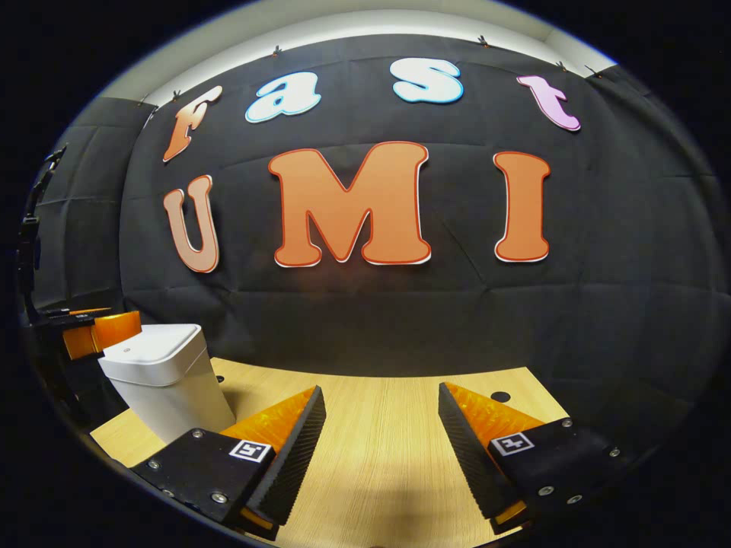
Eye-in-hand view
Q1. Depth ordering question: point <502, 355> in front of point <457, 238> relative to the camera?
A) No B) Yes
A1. A)

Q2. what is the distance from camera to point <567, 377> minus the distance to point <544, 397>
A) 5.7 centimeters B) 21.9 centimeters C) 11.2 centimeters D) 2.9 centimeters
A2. C)

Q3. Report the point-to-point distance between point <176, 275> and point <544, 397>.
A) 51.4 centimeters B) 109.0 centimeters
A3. B)

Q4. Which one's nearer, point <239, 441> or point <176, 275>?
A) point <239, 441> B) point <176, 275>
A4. A)

